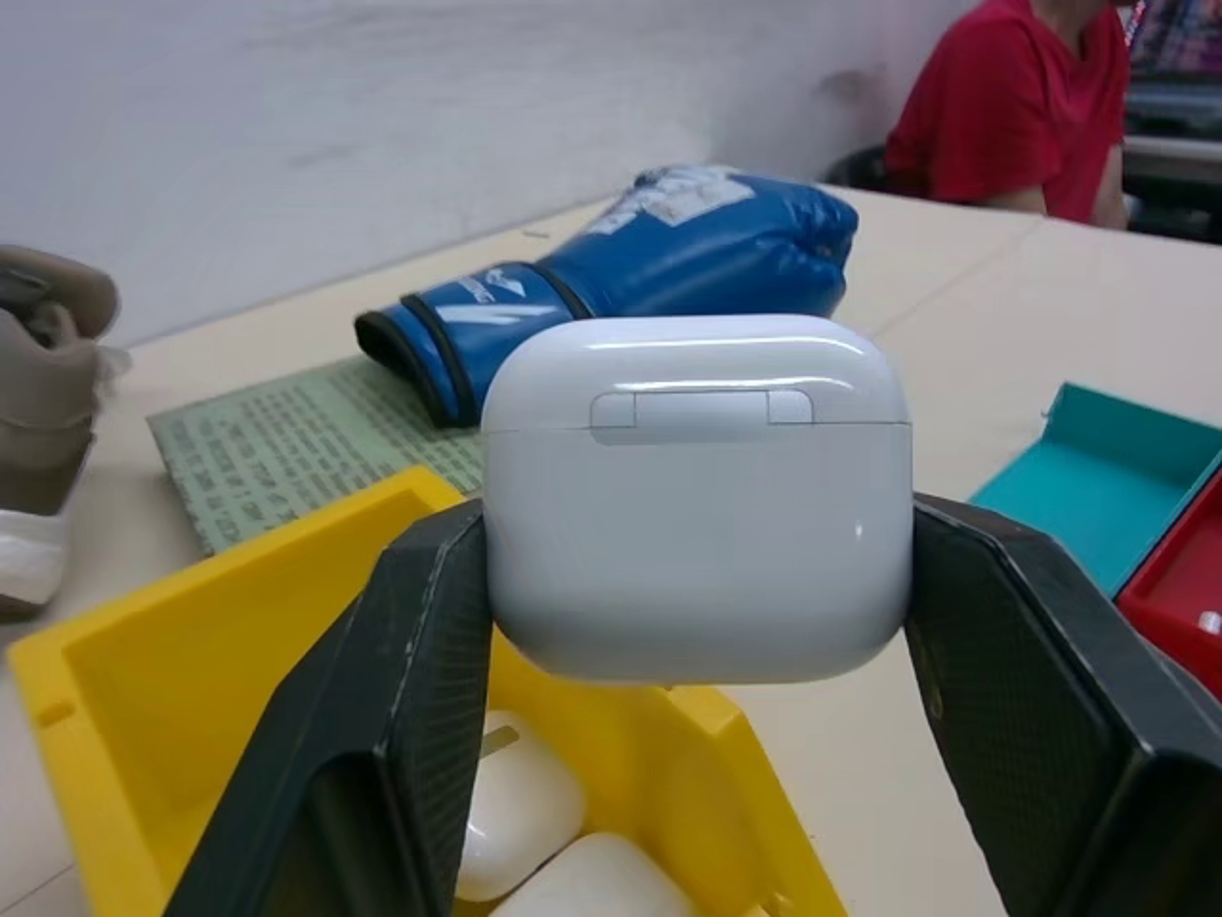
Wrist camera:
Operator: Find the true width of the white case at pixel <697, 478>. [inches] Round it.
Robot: 2
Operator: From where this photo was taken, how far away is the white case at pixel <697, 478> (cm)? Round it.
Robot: 9
